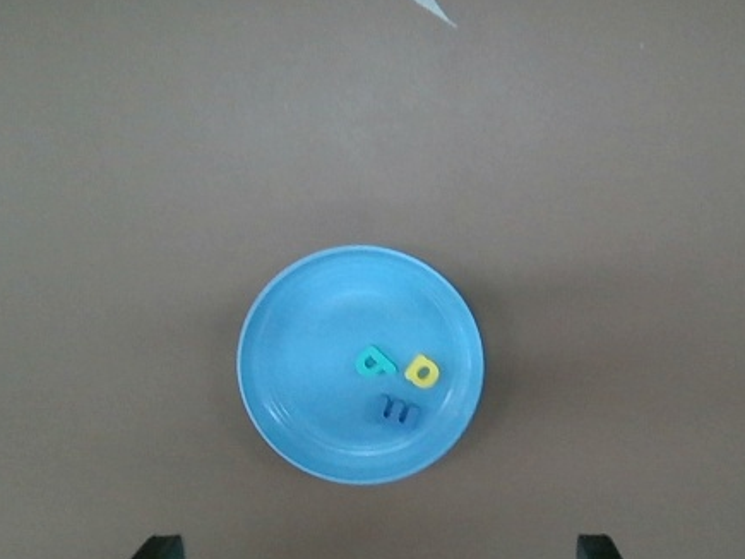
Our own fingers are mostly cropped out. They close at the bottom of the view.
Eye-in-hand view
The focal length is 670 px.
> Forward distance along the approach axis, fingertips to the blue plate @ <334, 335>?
38.6cm
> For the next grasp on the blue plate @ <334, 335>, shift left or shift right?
left
